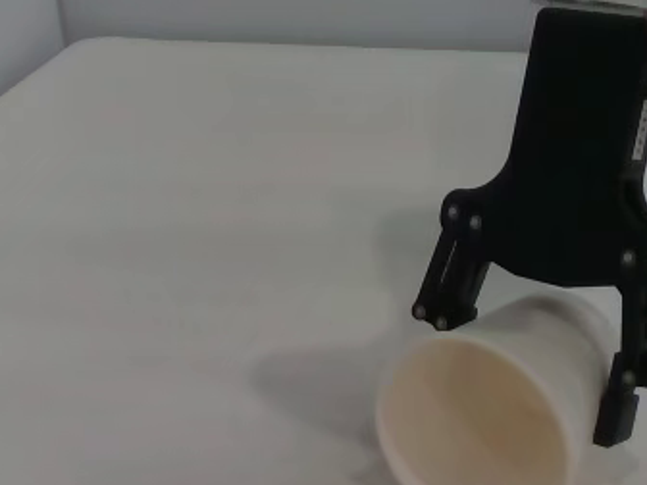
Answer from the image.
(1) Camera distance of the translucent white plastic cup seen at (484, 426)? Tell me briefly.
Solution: Somewhere near 16.4 inches.
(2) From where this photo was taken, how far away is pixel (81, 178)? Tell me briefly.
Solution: About 27.2 inches.
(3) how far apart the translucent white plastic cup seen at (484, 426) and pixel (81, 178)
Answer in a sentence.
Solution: I'd say 14.0 inches.
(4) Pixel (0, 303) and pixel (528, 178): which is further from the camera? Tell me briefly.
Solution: pixel (0, 303)
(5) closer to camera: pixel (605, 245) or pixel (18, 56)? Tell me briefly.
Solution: Going with pixel (605, 245).
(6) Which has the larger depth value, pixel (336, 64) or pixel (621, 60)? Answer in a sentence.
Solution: It's pixel (336, 64).
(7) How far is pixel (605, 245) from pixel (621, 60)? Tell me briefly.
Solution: Looks like 2.4 inches.
